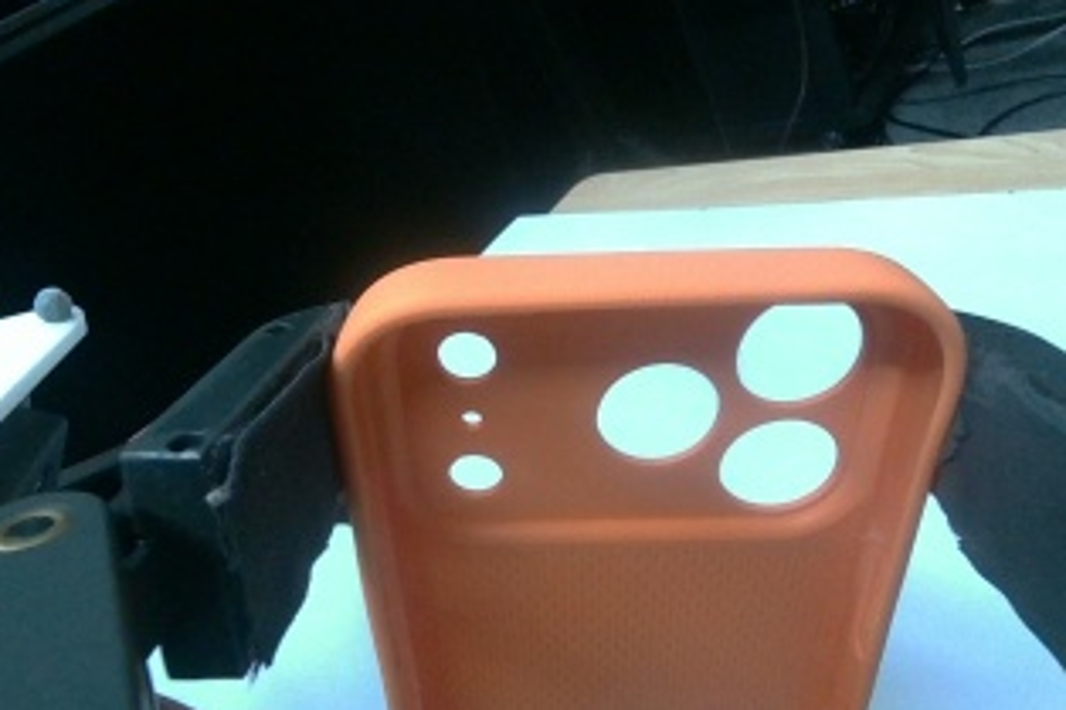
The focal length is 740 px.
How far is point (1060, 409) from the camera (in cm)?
7.2
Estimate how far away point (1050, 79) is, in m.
1.571
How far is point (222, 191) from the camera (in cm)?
111.6
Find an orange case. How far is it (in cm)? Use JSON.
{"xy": [592, 592], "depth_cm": 10.1}
